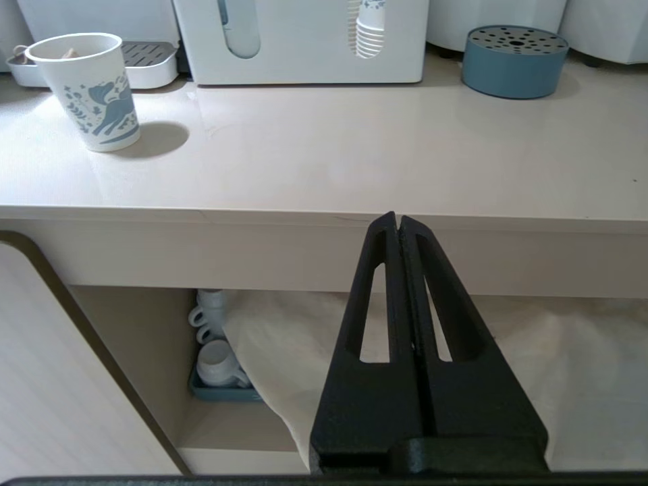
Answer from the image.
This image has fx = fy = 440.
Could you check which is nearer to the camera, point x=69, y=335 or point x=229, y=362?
Point x=69, y=335

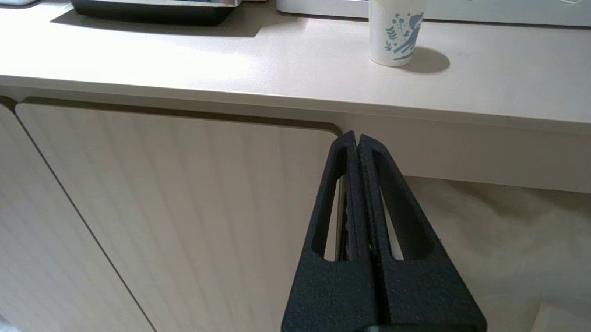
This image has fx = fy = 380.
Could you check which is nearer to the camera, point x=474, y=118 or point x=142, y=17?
Point x=474, y=118

